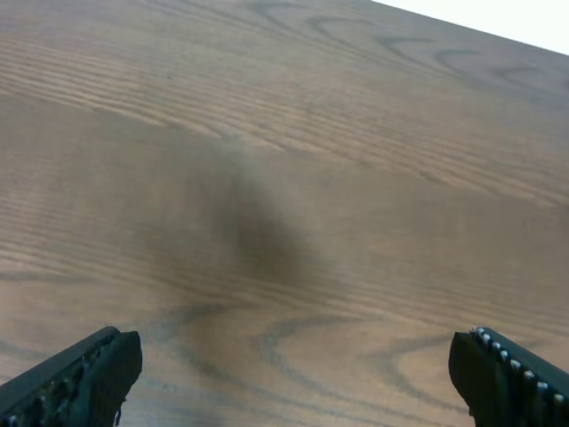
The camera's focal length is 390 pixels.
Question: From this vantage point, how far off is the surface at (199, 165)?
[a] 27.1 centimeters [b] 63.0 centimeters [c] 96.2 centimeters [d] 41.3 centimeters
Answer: d

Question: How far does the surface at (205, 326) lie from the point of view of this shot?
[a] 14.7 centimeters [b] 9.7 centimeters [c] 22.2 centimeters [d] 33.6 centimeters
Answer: d

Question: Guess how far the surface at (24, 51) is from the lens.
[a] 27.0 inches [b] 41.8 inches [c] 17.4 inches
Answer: c

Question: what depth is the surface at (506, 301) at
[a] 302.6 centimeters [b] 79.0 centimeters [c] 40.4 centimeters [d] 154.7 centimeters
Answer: c

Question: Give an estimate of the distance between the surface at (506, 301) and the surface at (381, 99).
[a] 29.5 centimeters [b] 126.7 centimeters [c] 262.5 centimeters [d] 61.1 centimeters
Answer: a

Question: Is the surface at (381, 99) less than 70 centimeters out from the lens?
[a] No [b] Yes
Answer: b

